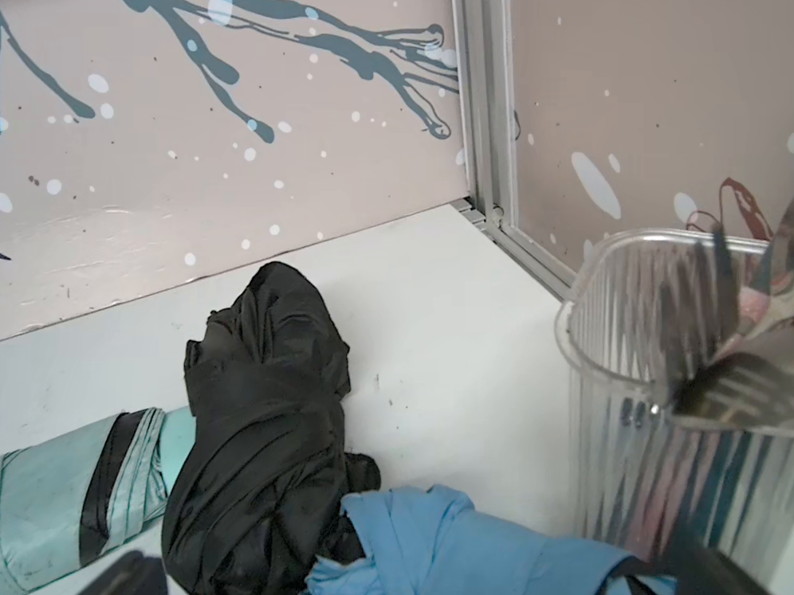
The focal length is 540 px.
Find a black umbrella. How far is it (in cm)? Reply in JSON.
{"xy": [262, 444], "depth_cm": 21.3}
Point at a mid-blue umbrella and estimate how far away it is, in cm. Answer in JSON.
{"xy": [477, 592], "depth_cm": 16.8}
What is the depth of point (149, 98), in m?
0.454
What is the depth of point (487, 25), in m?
0.484
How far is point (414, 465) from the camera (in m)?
0.273
